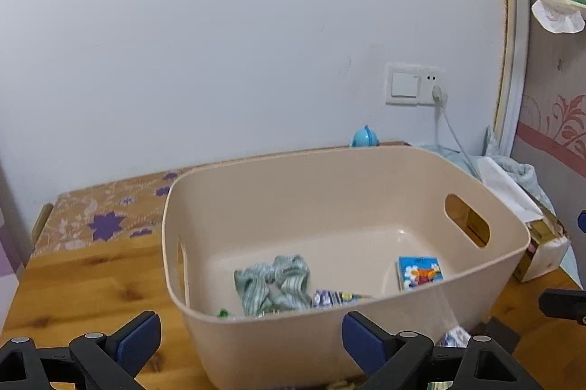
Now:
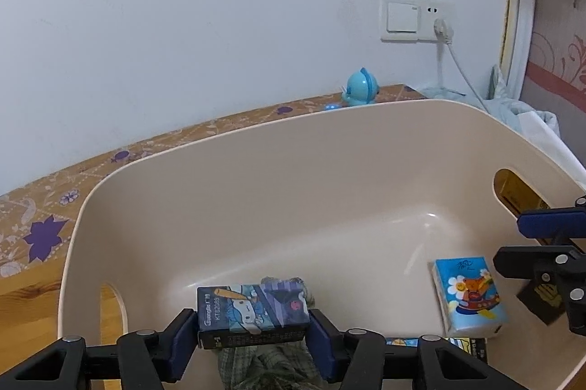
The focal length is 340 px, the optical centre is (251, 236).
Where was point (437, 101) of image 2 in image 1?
[405, 148]
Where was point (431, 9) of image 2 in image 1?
[430, 77]
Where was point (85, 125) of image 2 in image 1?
[145, 147]
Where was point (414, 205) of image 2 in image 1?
[389, 224]
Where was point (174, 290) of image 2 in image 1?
[213, 263]
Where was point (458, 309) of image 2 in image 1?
[410, 285]
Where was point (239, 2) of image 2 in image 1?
[275, 66]
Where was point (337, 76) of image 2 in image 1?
[347, 132]
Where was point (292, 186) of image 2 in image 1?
[301, 198]
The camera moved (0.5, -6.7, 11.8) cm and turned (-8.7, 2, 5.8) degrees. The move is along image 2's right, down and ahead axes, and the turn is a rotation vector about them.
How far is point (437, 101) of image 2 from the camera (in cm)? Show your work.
Same point in image 1: (405, 148)
Lens distortion: too large to triangulate
Depth by eye ≈ 22.5 cm
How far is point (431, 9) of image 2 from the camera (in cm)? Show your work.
Same point in image 1: (430, 77)
Lens distortion: too large to triangulate
Depth by eye ≈ 45.1 cm
